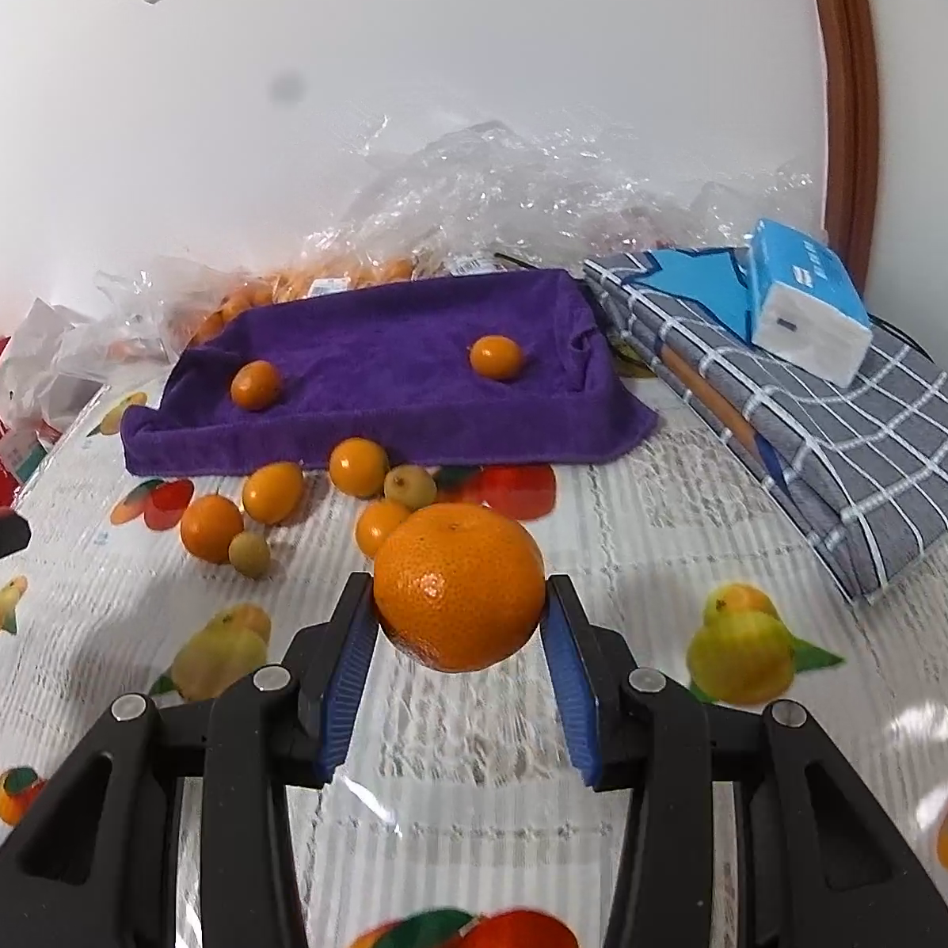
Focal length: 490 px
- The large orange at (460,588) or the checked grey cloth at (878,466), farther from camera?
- The checked grey cloth.
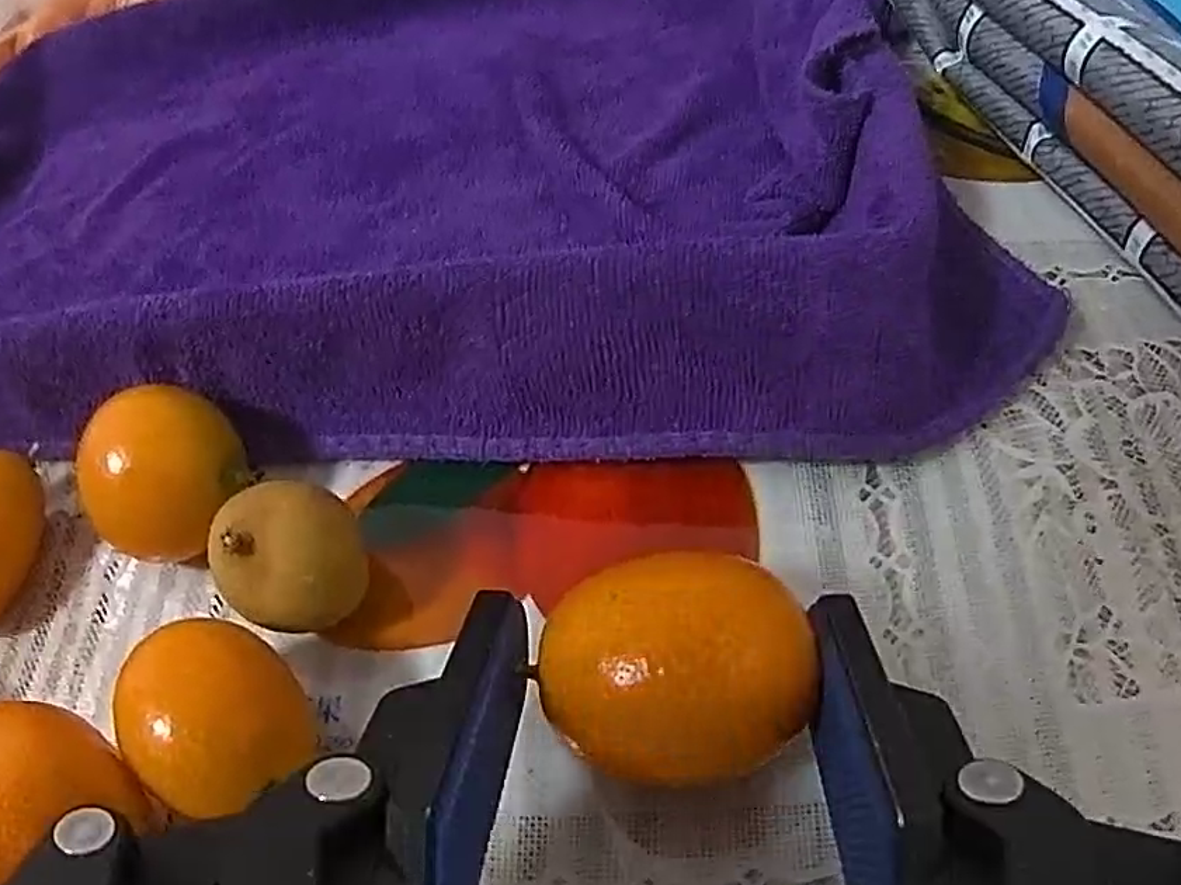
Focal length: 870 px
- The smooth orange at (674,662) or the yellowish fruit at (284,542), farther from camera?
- The yellowish fruit.
